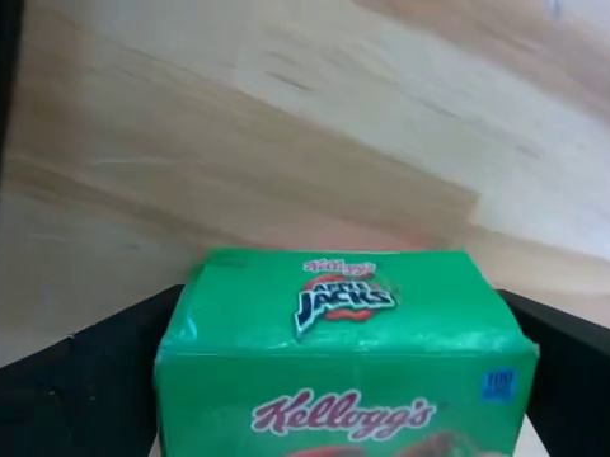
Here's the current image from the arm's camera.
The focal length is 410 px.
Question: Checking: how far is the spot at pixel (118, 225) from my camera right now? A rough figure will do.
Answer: 11 centimetres

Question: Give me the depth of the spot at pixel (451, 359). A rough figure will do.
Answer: 8 centimetres

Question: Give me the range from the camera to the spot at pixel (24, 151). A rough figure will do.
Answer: 10 centimetres

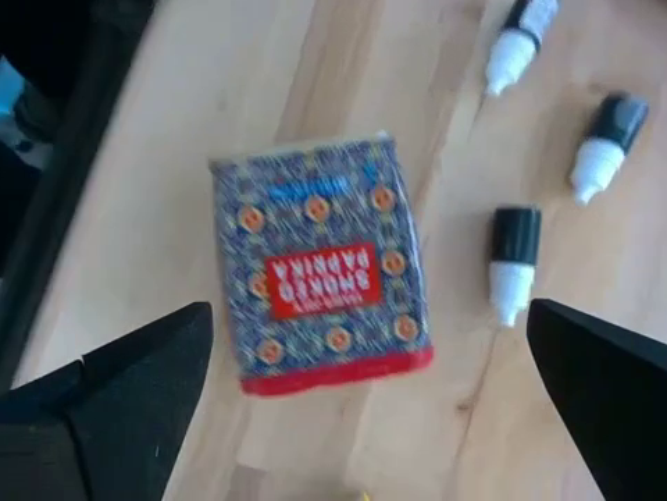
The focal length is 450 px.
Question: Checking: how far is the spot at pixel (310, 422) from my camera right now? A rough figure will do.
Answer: 19 centimetres

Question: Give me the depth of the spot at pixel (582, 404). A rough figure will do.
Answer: 9 centimetres

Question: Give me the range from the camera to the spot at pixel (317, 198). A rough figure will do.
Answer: 15 centimetres

